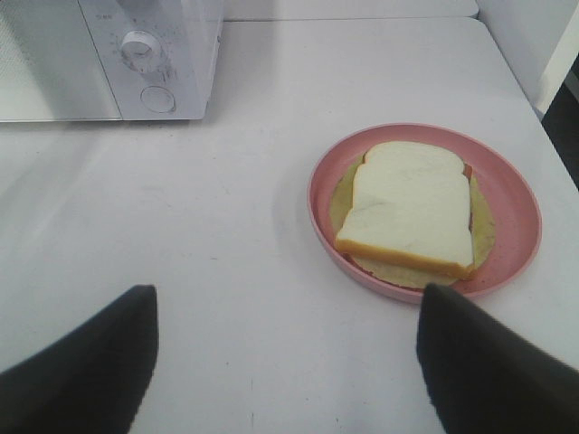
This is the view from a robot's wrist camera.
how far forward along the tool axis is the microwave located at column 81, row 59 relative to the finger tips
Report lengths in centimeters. I'd say 38.0 centimeters.
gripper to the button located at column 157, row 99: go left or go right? Left, no doubt.
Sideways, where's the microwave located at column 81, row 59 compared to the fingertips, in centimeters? Something like 20.0 centimeters to the left.
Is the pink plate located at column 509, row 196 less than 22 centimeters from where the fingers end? no
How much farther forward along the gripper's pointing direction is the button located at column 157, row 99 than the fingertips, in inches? I'd say 15.9 inches.
